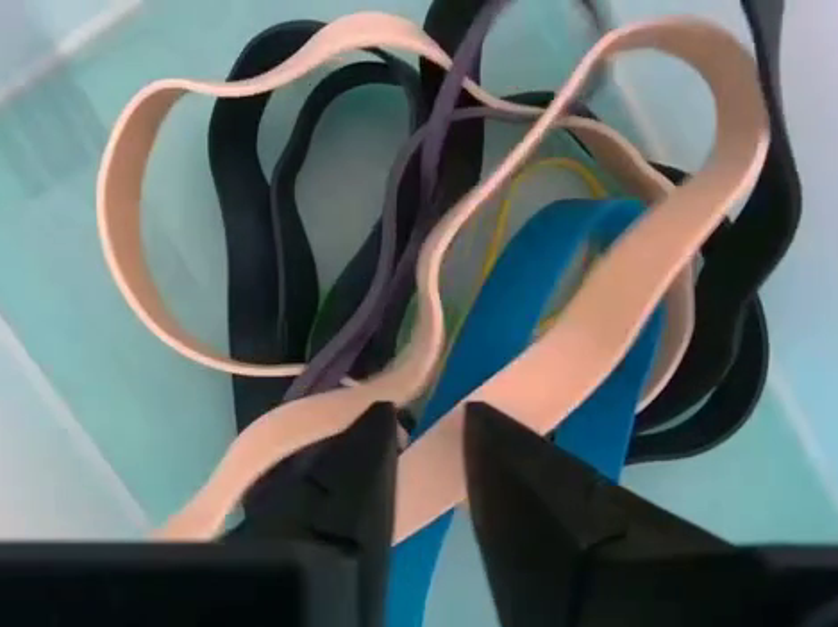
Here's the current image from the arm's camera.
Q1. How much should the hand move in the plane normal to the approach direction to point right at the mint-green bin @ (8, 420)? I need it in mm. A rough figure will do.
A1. left 110 millimetres; down 24 millimetres

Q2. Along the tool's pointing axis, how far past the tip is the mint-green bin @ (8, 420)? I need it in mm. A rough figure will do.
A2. 42 millimetres

